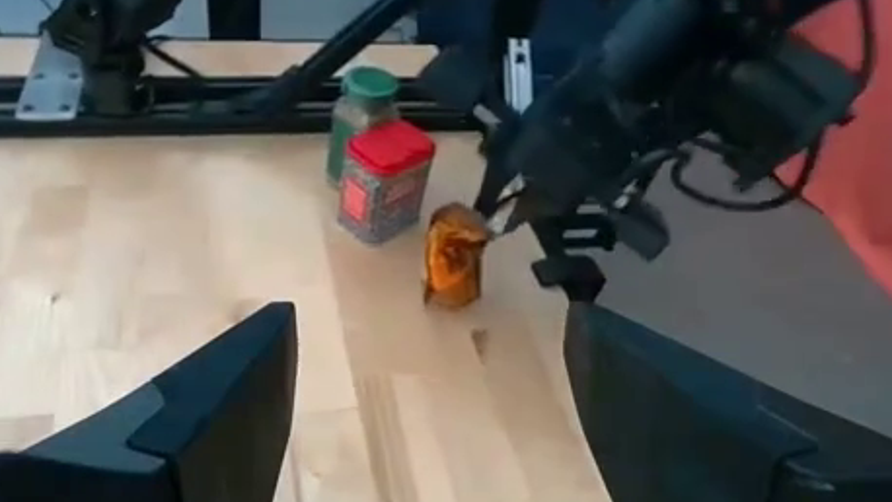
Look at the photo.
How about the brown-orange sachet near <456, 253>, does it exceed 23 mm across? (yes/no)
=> yes
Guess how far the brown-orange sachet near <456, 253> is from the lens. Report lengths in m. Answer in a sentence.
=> The distance between the lens and the brown-orange sachet near <456, 253> is 0.446 m.
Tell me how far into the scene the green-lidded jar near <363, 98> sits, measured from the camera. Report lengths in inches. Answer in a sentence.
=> In camera coordinates, the green-lidded jar near <363, 98> has a depth of 19.5 in.
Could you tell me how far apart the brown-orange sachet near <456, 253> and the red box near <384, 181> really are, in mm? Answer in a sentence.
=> The distance of the brown-orange sachet near <456, 253> from the red box near <384, 181> is about 78 mm.
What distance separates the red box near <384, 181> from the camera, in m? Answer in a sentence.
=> Along the camera's viewing axis, the red box near <384, 181> is 0.475 m out.
